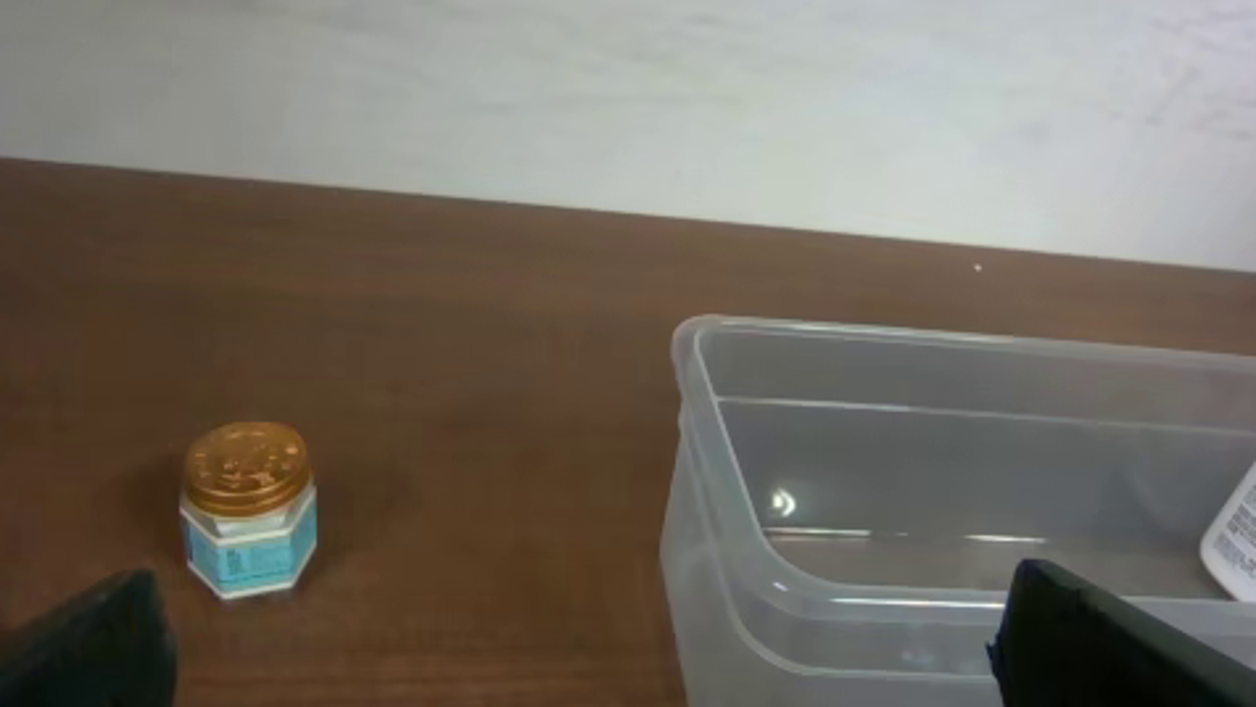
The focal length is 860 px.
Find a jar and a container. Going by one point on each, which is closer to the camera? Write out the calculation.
Jar: pixel (249, 489), depth ≈ 27.6 cm
Container: pixel (903, 460), depth ≈ 35.0 cm
Compare the depths: 27.6 < 35.0
Closer: jar
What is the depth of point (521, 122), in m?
0.604
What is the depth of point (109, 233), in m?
0.507
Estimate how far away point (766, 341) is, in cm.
31.5
